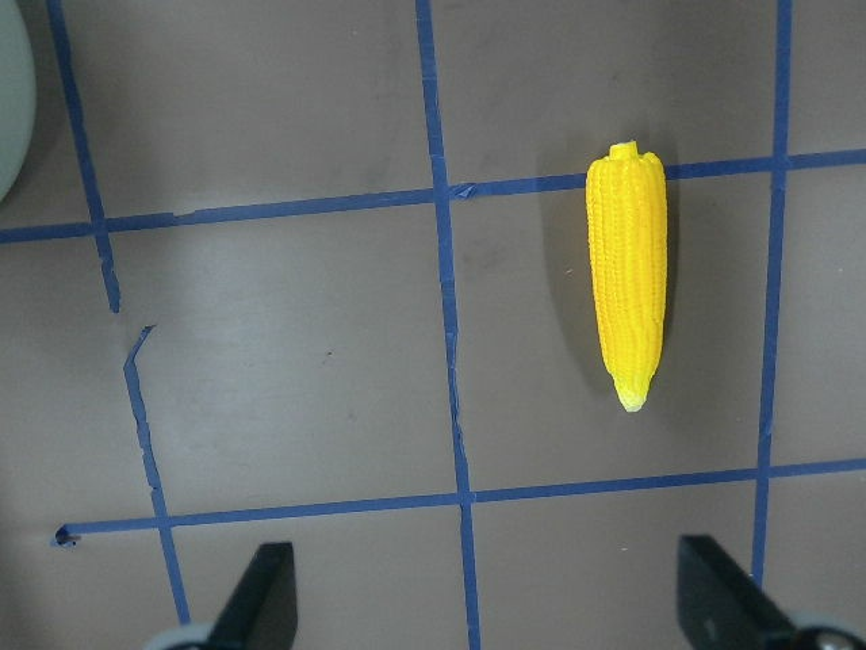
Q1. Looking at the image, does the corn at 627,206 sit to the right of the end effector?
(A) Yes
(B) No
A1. A

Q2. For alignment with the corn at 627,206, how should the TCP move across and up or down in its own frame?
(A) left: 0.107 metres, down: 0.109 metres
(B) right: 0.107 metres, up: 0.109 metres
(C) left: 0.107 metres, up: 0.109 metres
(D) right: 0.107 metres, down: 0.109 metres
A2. B

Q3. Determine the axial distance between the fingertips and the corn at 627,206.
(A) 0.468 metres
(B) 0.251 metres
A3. B

